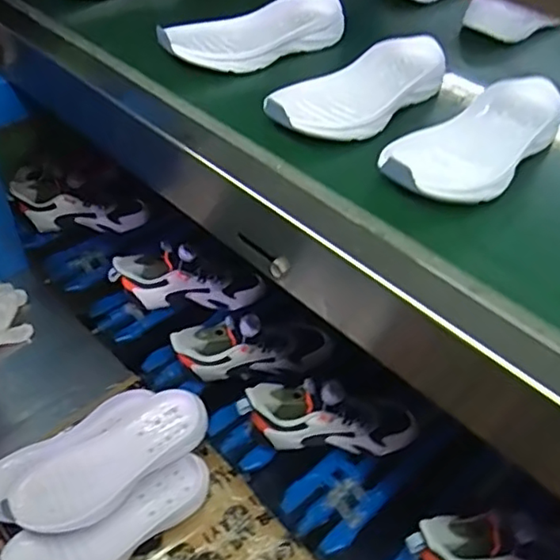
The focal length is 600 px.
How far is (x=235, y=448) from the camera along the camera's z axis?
0.778 meters

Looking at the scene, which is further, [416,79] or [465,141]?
[416,79]

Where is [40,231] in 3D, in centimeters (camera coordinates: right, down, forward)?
(-40.6, -8.1, 100.7)

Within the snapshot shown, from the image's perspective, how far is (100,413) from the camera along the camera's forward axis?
0.726 meters

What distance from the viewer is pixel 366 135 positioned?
0.548 metres

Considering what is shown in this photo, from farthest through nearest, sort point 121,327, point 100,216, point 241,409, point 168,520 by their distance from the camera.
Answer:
point 100,216 → point 121,327 → point 241,409 → point 168,520

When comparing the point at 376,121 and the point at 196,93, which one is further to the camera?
the point at 196,93

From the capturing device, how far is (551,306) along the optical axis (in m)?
0.427

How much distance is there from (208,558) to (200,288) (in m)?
0.385

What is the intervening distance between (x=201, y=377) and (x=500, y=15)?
1.915 feet

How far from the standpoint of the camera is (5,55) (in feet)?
2.482

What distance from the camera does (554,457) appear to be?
2.371 ft

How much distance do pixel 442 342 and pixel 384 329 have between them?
0.254ft

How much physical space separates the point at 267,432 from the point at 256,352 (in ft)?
0.362

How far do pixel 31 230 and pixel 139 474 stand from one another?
1.781 feet

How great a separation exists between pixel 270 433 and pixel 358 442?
11.1cm

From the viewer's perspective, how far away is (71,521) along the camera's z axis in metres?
0.633

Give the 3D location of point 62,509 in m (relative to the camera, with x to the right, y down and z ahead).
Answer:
(-0.232, 0.246, 0.639)

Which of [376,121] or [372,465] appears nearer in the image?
[376,121]

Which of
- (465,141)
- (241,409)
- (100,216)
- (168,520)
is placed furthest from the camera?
(100,216)

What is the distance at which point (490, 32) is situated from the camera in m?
0.727

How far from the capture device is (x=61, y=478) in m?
0.660

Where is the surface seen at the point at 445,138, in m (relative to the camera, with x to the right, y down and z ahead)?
(0.145, -0.124, 0.529)
